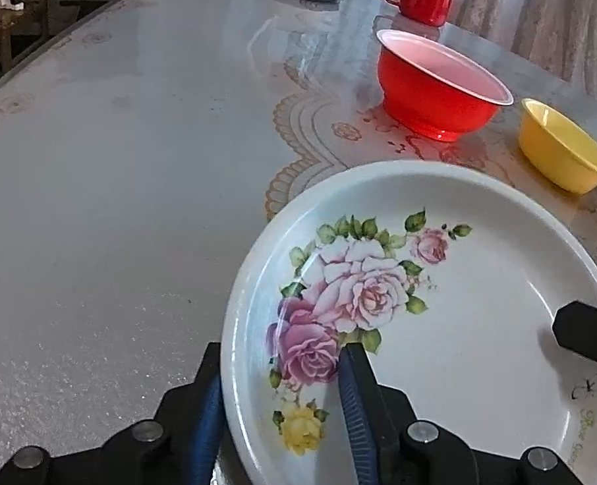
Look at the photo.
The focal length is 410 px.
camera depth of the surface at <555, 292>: 6 in
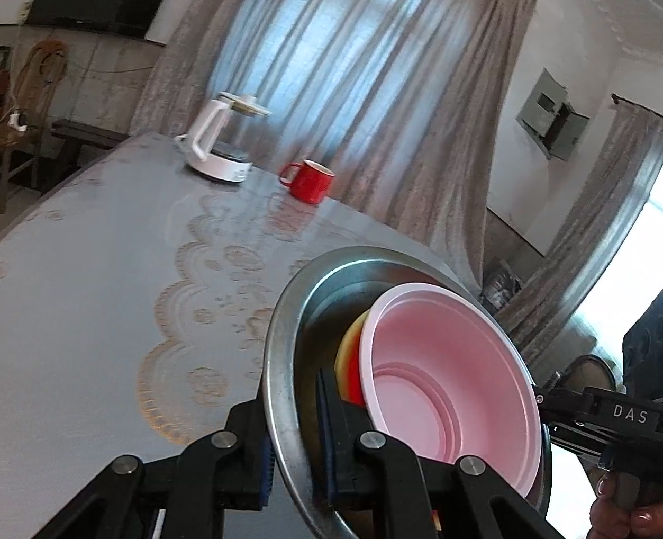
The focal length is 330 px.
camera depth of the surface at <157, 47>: 52 in
